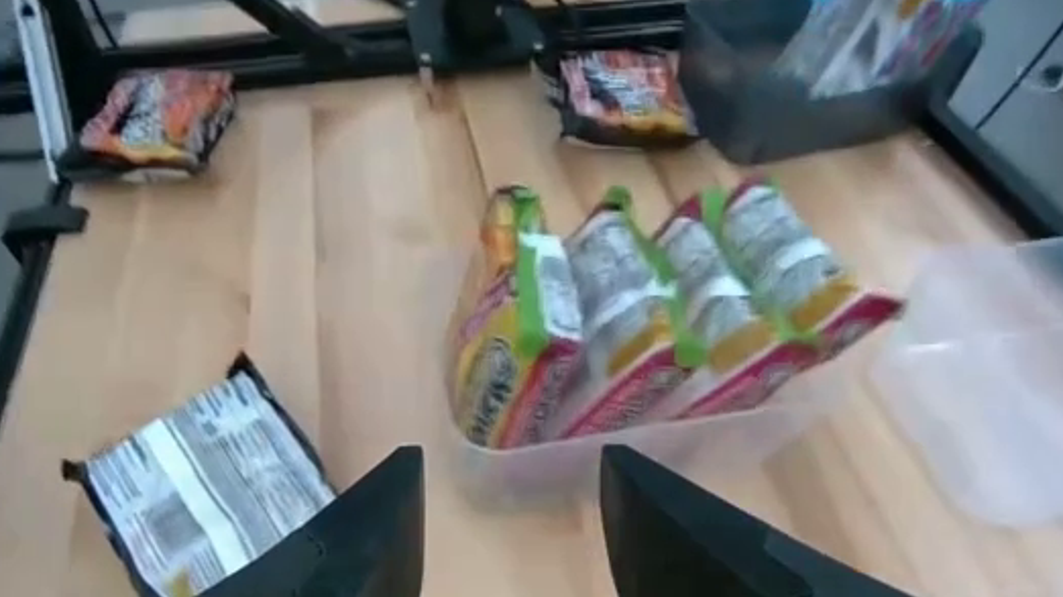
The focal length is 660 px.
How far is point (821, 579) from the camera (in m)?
0.063
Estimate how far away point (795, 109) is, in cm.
53.3
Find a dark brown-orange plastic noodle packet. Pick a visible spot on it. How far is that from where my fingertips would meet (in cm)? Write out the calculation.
Where the fingertips would meet: at (524, 472), depth ~ 10.9 cm
Dark brown-orange plastic noodle packet: at (151, 135), depth ~ 52.8 cm
Forward = object depth - fingertip depth = 52.8 - 10.9 = 41.9 cm
Right of the fingertips ~ -25.8 cm
Down from the fingertips ~ -19.8 cm
Distance = sqrt(forward**2 + right**2 + down**2) = sqrt(41.9**2 + (-25.8)**2 + (-19.8)**2) = 53.0 cm
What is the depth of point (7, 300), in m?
0.470
